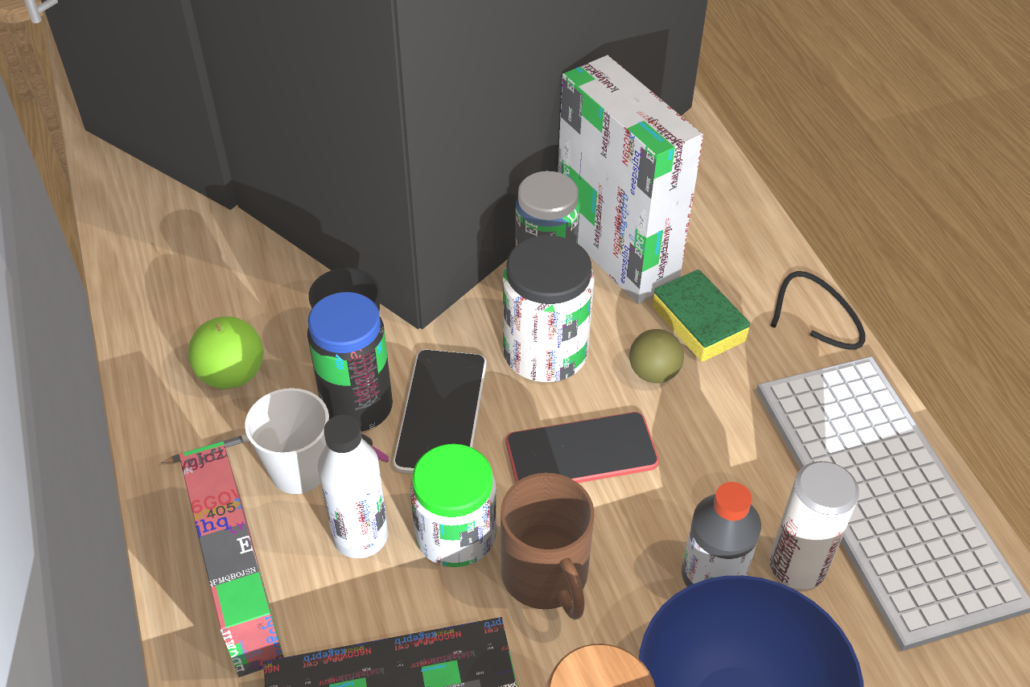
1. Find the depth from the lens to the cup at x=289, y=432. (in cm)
114.7 centimetres
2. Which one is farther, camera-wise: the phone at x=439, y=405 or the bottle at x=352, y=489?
the phone
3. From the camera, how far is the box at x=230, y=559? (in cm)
98.7 centimetres
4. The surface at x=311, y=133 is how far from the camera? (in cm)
117.5 centimetres
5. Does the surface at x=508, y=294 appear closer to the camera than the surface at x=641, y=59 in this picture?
yep
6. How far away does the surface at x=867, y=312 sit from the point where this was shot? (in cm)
229.4 centimetres
